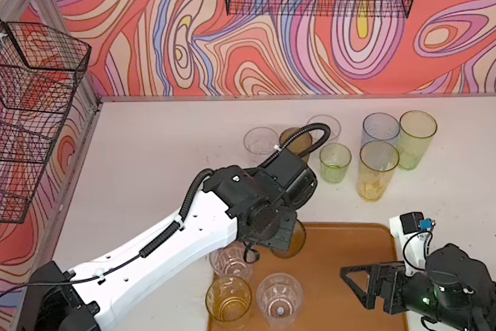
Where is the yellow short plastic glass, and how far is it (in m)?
(228, 300), 0.872 m
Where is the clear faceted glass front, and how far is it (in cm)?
(280, 295), 86.1 cm
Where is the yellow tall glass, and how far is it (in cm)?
(377, 169), 90.9 cm
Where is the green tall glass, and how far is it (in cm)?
(418, 128), 98.8 cm
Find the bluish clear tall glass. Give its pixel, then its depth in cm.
(378, 125), 101.7 cm
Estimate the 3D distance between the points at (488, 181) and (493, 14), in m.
0.410
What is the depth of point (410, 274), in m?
0.655
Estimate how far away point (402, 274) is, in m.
0.642
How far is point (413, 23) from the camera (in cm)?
110.4
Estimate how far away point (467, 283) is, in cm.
53.0
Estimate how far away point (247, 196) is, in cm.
53.5
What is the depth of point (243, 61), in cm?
118.7
